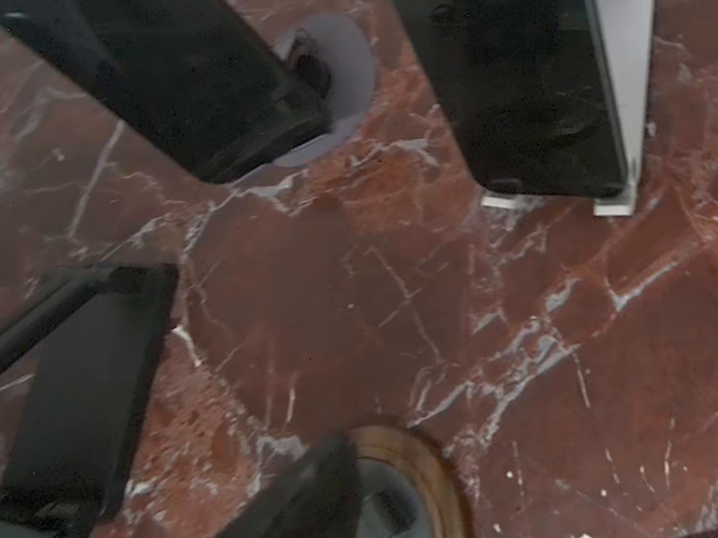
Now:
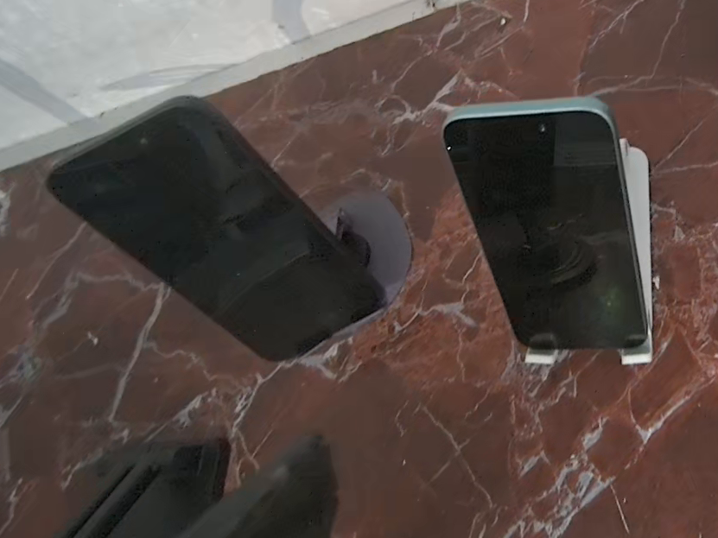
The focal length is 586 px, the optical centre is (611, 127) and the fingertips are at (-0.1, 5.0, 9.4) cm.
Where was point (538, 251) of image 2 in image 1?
[462, 35]
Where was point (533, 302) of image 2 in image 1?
[488, 132]
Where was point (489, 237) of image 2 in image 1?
[403, 12]
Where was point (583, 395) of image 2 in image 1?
[552, 250]
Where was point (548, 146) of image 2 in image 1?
out of view
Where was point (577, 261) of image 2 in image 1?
[535, 81]
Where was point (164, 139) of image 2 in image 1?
out of view
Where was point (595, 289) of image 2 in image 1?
[559, 120]
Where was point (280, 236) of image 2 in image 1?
[181, 24]
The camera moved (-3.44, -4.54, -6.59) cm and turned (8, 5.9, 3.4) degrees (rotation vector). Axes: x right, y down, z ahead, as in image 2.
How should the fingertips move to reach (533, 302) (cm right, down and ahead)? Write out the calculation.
Match in image 1: (488, 132)
Lens distortion: small
Corrected for the turn = (488, 132) rotated by (-8, -5.9, -3.4) degrees = (424, 225)
Parallax in x = 424 − 533 = -109 px
Pixels from centre = 424 − 611 = -187 px
Depth = (focal length × move right − pixels from centre × move ahead) / parallax = (586 × (-3.44) − (-187) × (-6.59)) / (-109) = (-2015.84 − 1232.33) / (-109) = -3248.17 / (-109) = 29.8 cm
Right of the camera ≈ -4.0 cm
Down from the camera ≈ 8.4 cm
From the fingertips = (right, down, depth) − fingertips = (-4.0, 8.4, 29.8) − (-0.1, 5.0, 9.4) = (-3.9, 3.4, 20.4) cm
Would closing now pinch that exact spot? no
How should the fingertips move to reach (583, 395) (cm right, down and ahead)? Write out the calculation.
Match in image 1: (552, 250)
Lens distortion: small
Corrected for the turn = (552, 250) rotated by (-8, -5.9, -3.4) degrees = (497, 347)
Parallax in x = 497 − 583 = -86 px
Pixels from centre = 497 − 611 = -114 px
Depth = (focal length × move right − pixels from centre × move ahead) / parallax = (586 × (-3.44) − (-114) × (-6.59)) / (-86) = (-2015.84 − 751.26) / (-86) = -2767.1 / (-86) = 32.2 cm
Right of the camera ≈ -1.5 cm
Down from the camera ≈ 13.8 cm
From the fingertips = (right, down, depth) − fingertips = (-1.5, 13.8, 32.2) − (-0.1, 5.0, 9.4) = (-1.4, 8.8, 22.8) cm
Would closing now pinch that exact spot? no
